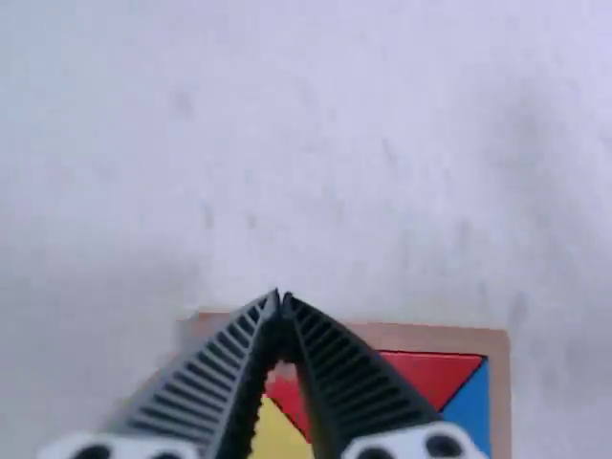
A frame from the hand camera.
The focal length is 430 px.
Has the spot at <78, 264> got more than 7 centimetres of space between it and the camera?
Yes
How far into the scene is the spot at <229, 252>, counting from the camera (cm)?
15.9 centimetres.
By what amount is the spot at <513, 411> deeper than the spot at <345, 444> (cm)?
9.6 centimetres behind.
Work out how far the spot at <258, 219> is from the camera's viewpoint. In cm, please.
About 16.3 centimetres from the camera.
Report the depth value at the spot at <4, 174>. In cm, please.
About 14.7 centimetres.
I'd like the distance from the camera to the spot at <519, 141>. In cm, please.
The camera is 19.2 centimetres from the spot at <519, 141>.
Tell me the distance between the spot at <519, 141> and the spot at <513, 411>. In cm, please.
My estimate is 11.4 centimetres.
